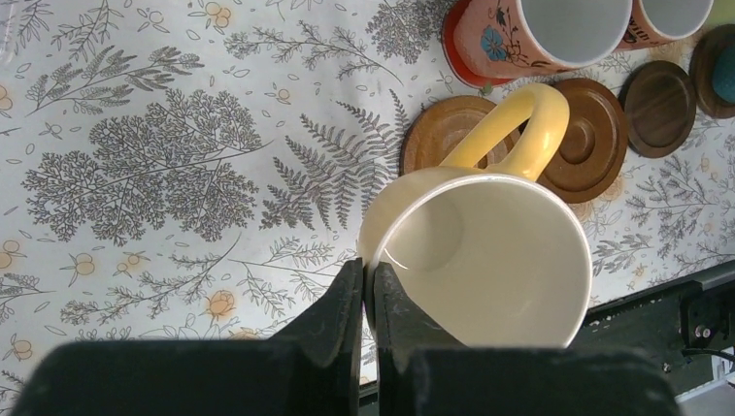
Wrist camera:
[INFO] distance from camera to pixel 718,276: 17.4 inches.
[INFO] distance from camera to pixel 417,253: 7.9 inches.
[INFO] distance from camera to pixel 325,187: 12.7 inches.
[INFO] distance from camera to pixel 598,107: 14.4 inches.
